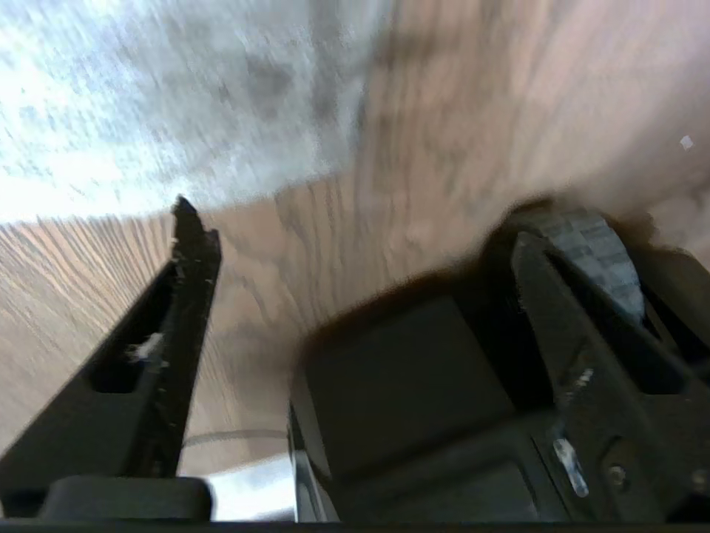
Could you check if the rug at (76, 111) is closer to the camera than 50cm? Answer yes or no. Yes
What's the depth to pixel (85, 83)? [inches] Approximately 7.8in
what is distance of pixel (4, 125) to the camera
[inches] Approximately 7.9in
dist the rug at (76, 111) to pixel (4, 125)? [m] Approximately 0.031m
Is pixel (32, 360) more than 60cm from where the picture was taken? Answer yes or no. No
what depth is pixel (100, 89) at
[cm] Approximately 20.3cm
